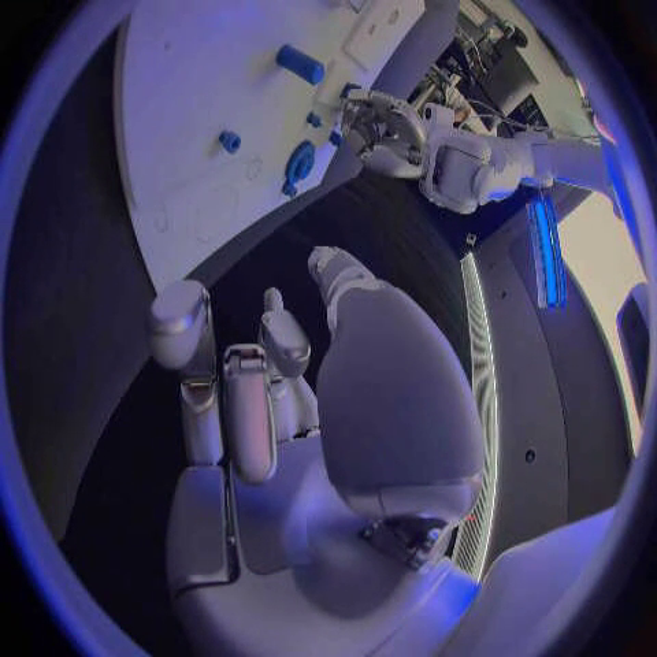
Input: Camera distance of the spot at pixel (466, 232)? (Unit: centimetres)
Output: 215.7 cm
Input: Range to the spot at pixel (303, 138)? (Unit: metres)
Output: 0.213 m
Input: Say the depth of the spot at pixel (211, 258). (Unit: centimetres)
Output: 22.6 cm
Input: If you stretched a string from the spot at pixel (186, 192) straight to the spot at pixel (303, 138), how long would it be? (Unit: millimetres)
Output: 183 mm
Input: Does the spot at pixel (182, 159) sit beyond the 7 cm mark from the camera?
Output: yes
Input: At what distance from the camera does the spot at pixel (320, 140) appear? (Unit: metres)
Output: 0.254 m
